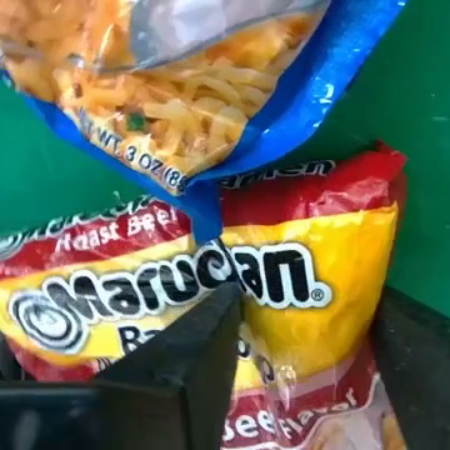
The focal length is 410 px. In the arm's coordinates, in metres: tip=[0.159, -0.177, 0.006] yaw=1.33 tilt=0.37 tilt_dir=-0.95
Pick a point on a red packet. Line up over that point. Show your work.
Red packet: at (278, 288)
Going straight down, the gripper lands at: (305, 299)
Gap right in the picture ≈ -0.005 m
Gap up in the picture ≈ 0.016 m
Picture right, in the arm's axes = (cos(yaw), sin(yaw)) = (cos(1.33), sin(1.33)) = (0.238, 0.971)
Picture up, in the arm's axes = (-sin(yaw), cos(yaw)) = (-0.971, 0.238)
Move = gap right × picture right + gap up × picture up = -0.005 × (0.238, 0.971) + 0.016 × (-0.971, 0.238) = (-0.017, -0.001) m
Target = tip + move = (0.159, -0.177) + (-0.017, -0.001) = (0.142, -0.178) m
Distance to move = √((-0.017)² + (-0.001)²) = 0.017 m
Lined up to begin with (within 0.02 m)? 0.017 < 0.02, so yes
